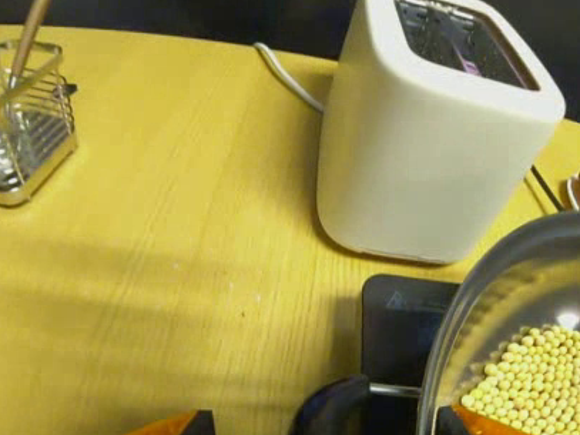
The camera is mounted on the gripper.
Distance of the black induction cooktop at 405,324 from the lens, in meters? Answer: 0.23 meters
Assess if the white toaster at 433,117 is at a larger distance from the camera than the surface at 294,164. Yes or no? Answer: no
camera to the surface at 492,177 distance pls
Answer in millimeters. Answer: 255 millimeters
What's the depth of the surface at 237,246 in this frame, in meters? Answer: 0.32 meters
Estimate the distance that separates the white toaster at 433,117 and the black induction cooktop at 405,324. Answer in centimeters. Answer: 13 centimeters
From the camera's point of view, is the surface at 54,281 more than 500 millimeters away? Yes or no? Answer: no
